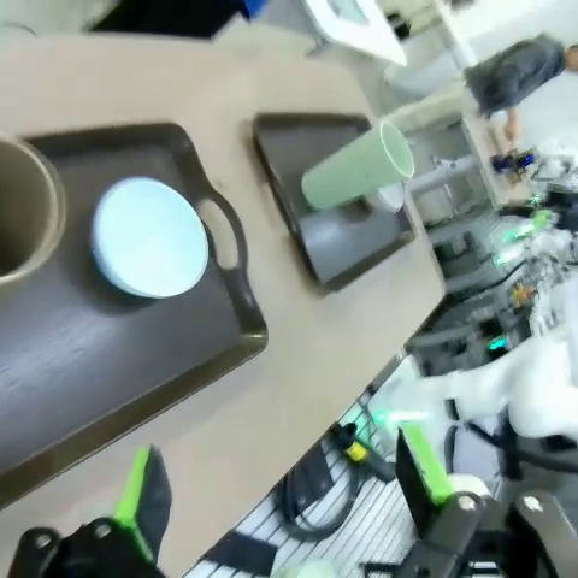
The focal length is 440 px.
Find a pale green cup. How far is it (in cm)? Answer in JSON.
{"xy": [376, 161], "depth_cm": 56.9}
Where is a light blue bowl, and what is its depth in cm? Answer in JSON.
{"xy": [148, 235], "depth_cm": 37.3}
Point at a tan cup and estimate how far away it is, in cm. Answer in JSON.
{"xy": [4, 211], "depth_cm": 23.5}
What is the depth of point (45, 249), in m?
0.195
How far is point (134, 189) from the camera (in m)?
0.368
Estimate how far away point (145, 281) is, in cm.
35.7
